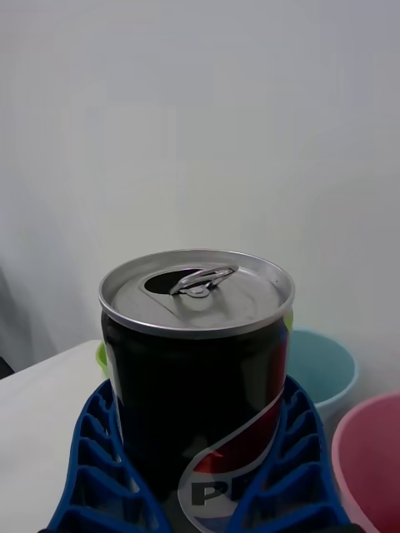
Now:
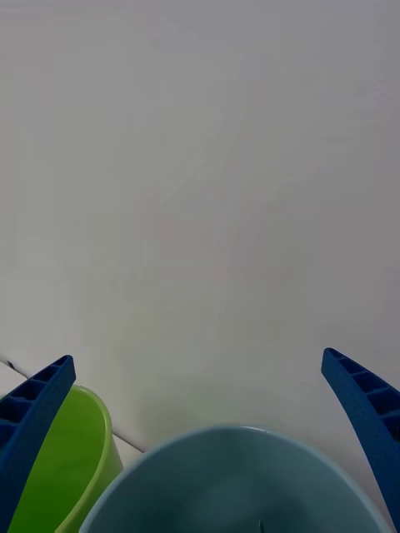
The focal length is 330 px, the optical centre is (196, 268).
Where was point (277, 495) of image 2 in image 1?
[306, 375]
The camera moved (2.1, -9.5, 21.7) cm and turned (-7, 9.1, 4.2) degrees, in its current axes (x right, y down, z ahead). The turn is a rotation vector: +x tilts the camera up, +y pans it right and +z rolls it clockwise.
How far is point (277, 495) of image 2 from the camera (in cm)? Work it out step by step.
Match in image 1: (306, 375)
Lens distortion: too large to triangulate
Depth by eye ≈ 24.5 cm
